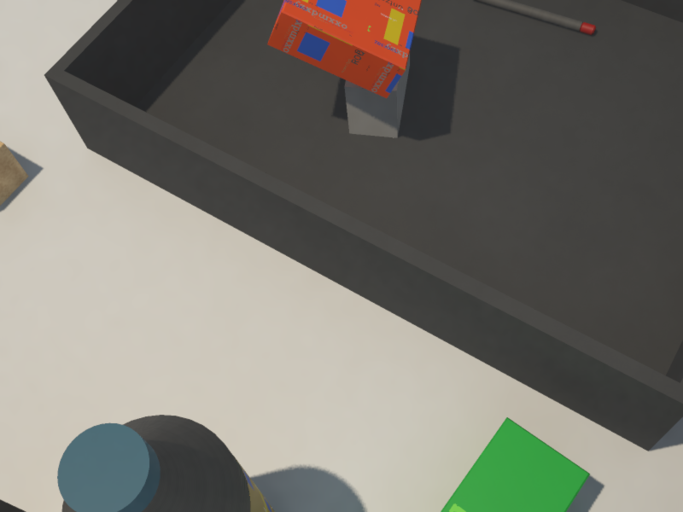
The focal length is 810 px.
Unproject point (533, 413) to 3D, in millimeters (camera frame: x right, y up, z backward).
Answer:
(105, -86, -445)

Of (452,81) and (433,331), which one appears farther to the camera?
(452,81)

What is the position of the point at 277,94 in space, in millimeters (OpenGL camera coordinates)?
(-45, 112, -560)

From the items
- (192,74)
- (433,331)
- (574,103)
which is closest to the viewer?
(433,331)

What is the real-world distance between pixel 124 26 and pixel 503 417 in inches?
13.19

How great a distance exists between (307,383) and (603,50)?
30.7 cm

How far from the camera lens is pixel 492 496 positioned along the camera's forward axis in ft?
1.27

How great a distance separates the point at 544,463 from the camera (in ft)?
1.29

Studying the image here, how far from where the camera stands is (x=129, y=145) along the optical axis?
1.649 feet

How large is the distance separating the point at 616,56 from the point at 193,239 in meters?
0.31

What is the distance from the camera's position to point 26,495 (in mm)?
444

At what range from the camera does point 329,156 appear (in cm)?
53.2

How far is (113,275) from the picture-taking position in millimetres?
505

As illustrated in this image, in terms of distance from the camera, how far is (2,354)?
0.48 metres

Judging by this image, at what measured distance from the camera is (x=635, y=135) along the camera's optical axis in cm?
52.3

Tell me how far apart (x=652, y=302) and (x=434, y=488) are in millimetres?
166

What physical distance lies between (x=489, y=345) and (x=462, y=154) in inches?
5.68

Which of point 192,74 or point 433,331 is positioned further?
point 192,74

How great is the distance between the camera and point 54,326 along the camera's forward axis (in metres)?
0.49

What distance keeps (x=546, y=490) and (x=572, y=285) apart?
0.14 metres

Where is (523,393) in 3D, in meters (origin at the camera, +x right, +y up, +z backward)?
(0.101, -0.077, -0.451)

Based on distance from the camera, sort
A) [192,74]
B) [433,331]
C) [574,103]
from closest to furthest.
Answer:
1. [433,331]
2. [574,103]
3. [192,74]

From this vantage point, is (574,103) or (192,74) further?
(192,74)
